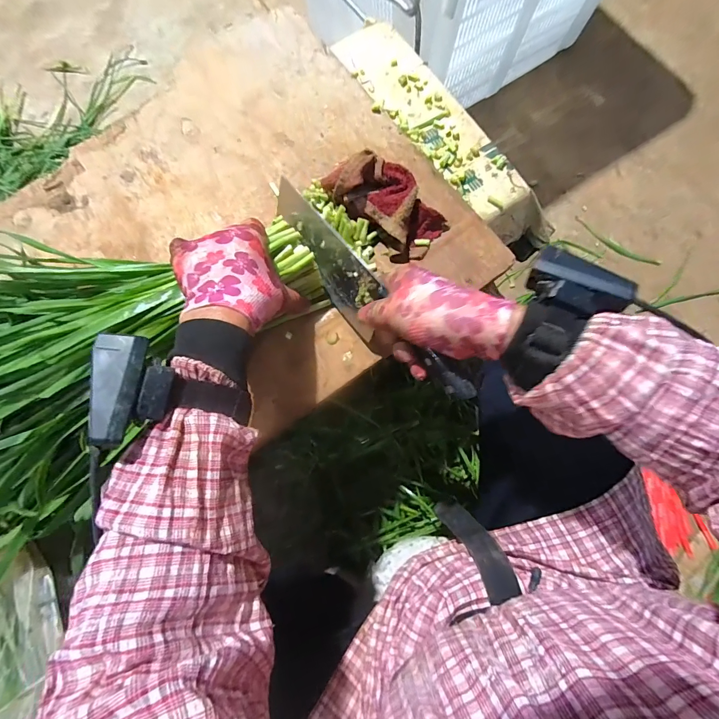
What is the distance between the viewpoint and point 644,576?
13.83 inches

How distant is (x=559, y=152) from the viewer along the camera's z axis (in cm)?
91.0

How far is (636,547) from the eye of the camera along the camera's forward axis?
35.5 centimetres

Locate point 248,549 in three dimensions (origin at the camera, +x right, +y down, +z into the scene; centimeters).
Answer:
(-7.2, 12.3, 23.2)

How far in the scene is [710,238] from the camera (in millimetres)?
874

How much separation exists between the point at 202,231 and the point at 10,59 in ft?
3.842

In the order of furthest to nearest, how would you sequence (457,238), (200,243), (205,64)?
(205,64) → (457,238) → (200,243)

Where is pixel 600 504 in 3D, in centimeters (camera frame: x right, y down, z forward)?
(23.7, 14.3, 35.4)

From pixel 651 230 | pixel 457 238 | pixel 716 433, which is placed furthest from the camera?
pixel 651 230

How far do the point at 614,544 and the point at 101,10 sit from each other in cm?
168.4

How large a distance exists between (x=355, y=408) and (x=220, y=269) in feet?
1.269

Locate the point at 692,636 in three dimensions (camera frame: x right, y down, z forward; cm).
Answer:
(17.5, 14.5, 18.8)

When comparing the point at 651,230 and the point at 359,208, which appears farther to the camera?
the point at 651,230

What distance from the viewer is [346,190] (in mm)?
397

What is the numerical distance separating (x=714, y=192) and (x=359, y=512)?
3.713 ft

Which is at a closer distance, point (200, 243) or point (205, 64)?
point (200, 243)

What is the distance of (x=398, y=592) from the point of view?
370 mm

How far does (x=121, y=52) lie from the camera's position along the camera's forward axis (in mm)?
995

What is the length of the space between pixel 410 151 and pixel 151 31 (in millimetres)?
1075

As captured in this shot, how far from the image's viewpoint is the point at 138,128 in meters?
0.465

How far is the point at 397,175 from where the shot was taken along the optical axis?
40.2 cm

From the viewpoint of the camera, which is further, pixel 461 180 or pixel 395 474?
pixel 395 474

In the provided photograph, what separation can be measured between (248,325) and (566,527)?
0.366 m
